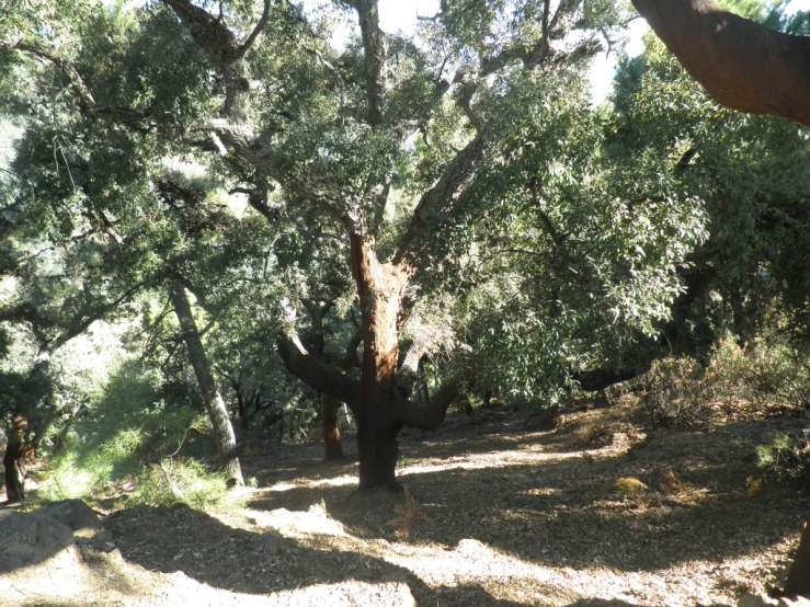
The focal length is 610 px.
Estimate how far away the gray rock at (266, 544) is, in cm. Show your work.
Edges: (252, 543), (280, 543)
Real size ~ 25.6 cm
Size in pixels = 280 - 252 = 28 px
Depth = focal length * real size / size in pixels = 610 * 25.6 / 28 = 557.7 cm
